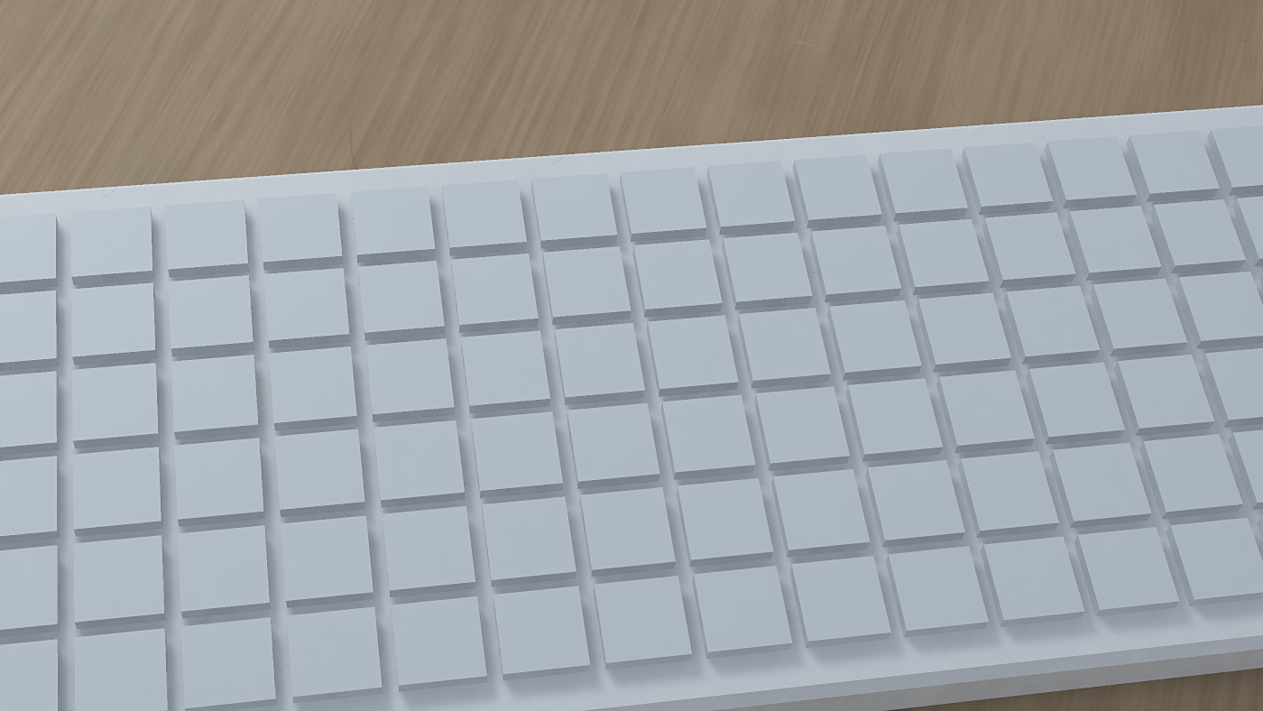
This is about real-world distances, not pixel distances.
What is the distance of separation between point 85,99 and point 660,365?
148 millimetres

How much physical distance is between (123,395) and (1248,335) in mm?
229

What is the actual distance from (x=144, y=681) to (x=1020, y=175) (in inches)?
8.33

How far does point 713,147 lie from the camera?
44.4 centimetres

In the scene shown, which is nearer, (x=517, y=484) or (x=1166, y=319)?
(x=517, y=484)

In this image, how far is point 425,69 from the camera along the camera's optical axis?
467 mm

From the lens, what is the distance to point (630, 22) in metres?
0.48

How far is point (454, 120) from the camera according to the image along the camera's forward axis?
0.46 m

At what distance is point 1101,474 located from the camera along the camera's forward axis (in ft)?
1.33

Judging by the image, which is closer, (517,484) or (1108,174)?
(517,484)

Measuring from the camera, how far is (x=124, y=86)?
1.502 feet

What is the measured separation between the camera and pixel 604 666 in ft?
1.24

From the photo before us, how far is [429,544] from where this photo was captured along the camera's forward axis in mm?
385

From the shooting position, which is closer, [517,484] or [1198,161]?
[517,484]

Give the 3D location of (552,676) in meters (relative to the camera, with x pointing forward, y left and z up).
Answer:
(0.376, 0.015, -0.059)

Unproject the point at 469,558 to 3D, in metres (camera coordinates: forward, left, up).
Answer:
(0.384, 0.030, -0.038)

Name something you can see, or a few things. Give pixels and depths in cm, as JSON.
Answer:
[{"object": "keyboard", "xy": [642, 426], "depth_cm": 40.2}]
